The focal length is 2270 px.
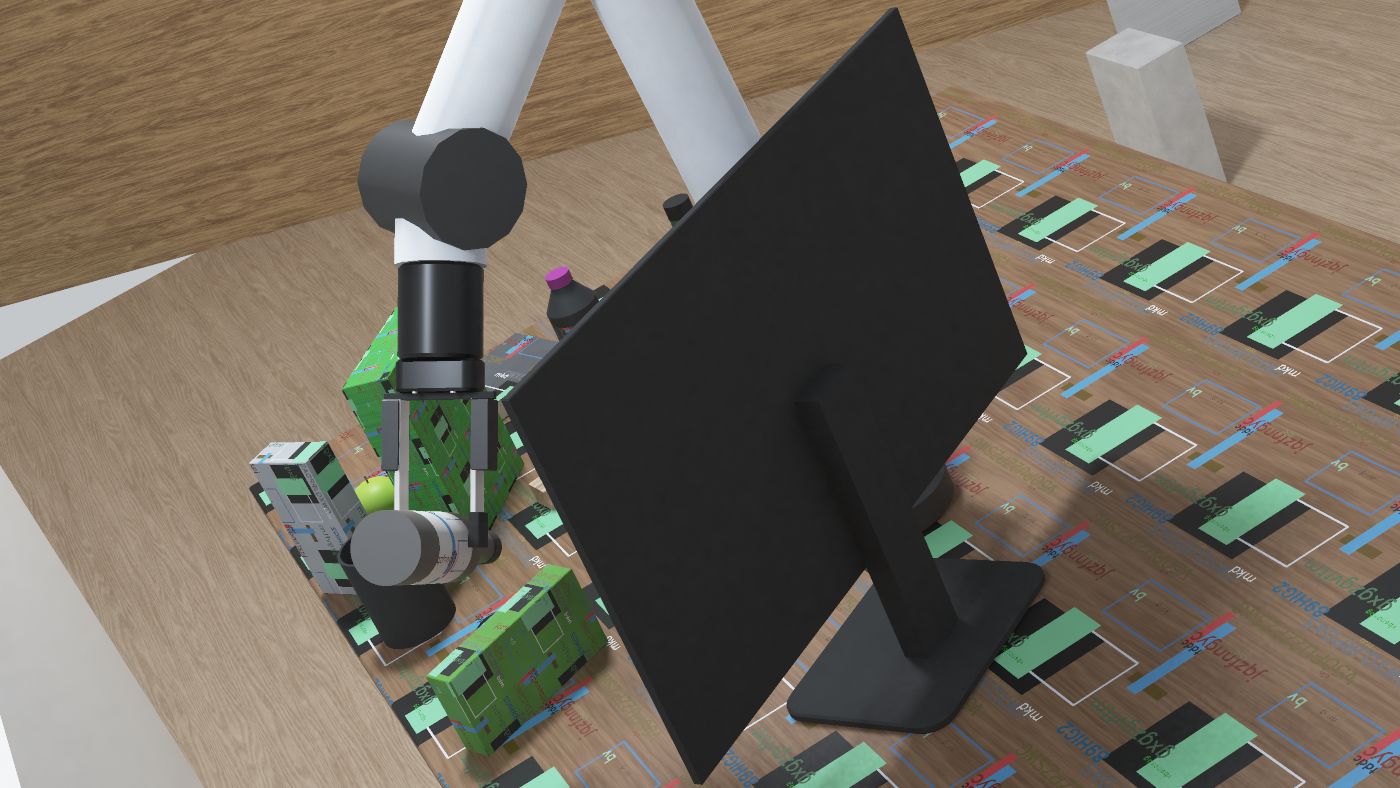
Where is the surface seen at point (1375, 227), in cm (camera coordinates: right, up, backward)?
(125.2, 30.9, -420.2)

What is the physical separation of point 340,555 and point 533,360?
1.659 feet

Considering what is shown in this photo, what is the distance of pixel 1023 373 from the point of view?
2312mm

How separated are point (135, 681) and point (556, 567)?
0.891 m

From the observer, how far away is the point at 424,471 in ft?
7.858

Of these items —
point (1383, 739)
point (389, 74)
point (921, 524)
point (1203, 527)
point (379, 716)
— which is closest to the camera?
point (1383, 739)

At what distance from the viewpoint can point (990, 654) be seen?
6.283 ft

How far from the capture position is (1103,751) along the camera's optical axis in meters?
1.767

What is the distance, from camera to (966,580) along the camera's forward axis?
6.625ft

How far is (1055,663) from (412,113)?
15.320 feet

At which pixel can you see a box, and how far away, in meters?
(312, 505), 2.404 meters

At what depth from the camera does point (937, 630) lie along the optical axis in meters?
1.950

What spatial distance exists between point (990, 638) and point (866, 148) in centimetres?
43.0

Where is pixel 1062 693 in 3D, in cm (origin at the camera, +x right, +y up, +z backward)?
(29.5, -24.4, -184.7)

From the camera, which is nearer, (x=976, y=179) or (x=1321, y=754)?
(x=1321, y=754)

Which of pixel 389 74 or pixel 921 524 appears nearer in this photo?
pixel 921 524

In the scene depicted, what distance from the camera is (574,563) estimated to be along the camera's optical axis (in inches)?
92.06

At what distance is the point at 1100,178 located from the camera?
2624 mm
